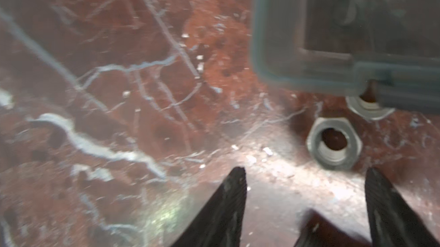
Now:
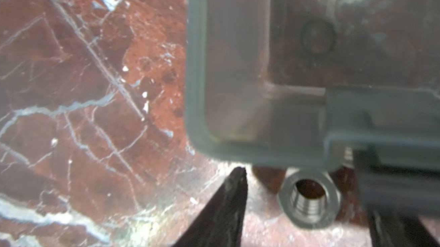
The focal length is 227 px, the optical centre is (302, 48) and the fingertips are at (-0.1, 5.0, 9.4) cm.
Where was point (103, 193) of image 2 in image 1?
[162, 137]
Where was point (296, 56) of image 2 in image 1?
[327, 28]
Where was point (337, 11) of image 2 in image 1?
out of view
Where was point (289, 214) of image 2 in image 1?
[316, 156]
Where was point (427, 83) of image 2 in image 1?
out of view
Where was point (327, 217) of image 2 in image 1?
[348, 160]
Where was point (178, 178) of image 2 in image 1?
[223, 128]
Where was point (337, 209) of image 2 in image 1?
[356, 156]
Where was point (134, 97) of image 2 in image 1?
[191, 59]
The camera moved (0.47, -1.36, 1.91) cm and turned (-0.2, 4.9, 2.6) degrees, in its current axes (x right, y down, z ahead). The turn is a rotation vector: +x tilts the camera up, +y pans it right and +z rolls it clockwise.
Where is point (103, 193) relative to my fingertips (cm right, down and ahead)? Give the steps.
Match in image 1: (162, 137)
Lens distortion: small
Corrected for the turn = (162, 137) rotated by (0.2, -4.9, -2.6) degrees = (138, 148)
Shift in y = 148 - 193 = -45 px
Pixels from centre = 148 - 48 = 100 px
Depth = (focal length * move down - pixels from centre * move ahead) / shift = (227 * (-1.36) - 100 * 1.91) / (-45) = (-308.72 - 191) / (-45) = -499.72 / (-45) = 11.1 cm
Right of the camera: about -9.8 cm
Down from the camera: about 6.7 cm
From the fingertips = (right, down, depth) - fingertips = (-9.8, 6.7, 11.1) - (-0.1, 5.0, 9.4) = (-9.7, 1.7, 1.7) cm
Between the fingers? no
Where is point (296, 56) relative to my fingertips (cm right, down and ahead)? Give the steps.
Match in image 1: (327, 28)
Lens distortion: small, but non-square pixels can throw off triangulation
Estimated depth: about 9.7 cm
Right of the camera = (x - centre x) * depth / focal length = (296 - 302) * 9.7 / 227 = -0.3 cm
Down from the camera = (y - centre y) * depth / focal length = (56 - 48) * 9.7 / 227 = 0.3 cm
From the fingertips = (right, down, depth) - fingertips = (-0.3, 0.3, 9.7) - (-0.1, 5.0, 9.4) = (-0.2, -4.7, 0.3) cm
Between the fingers? no
